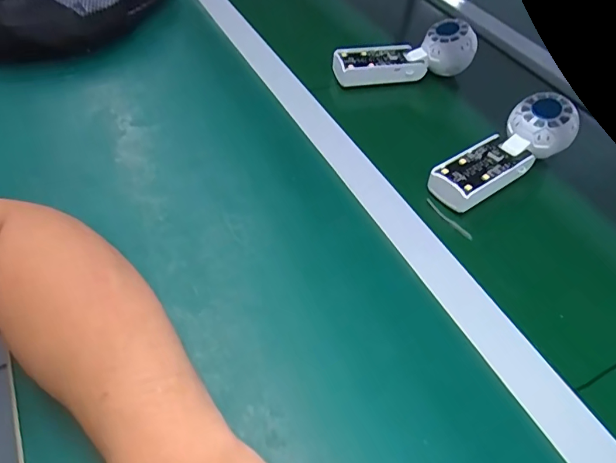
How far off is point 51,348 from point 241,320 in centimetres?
12.7

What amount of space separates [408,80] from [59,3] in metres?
0.41

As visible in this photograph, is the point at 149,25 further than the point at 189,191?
Yes

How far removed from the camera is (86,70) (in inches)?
20.38

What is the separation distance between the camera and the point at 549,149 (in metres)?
0.45

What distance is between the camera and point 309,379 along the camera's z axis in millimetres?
314

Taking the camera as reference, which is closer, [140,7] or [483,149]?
[483,149]

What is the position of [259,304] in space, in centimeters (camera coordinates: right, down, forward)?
(-3.6, 5.4, 33.9)

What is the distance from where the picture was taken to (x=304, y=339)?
0.33 meters

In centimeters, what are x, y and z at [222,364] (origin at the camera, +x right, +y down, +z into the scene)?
(-6.0, 9.3, 31.7)

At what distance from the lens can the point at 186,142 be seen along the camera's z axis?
45.4 cm

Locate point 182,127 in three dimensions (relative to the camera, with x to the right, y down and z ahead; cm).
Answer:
(-13.1, -10.8, 46.9)

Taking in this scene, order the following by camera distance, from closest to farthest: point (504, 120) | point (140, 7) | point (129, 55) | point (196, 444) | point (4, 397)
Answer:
point (196, 444) → point (504, 120) → point (129, 55) → point (140, 7) → point (4, 397)

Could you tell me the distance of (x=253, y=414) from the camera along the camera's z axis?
0.30 meters

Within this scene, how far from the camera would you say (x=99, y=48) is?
52.0cm

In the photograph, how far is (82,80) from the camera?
0.52 m

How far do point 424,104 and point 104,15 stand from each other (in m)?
0.41

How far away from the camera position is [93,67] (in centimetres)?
52.1

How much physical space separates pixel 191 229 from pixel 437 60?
356 millimetres

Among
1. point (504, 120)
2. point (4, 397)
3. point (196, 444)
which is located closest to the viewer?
point (196, 444)

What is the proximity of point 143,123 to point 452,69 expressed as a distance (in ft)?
1.18

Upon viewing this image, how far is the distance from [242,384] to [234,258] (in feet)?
0.33

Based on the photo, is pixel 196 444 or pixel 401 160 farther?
pixel 401 160
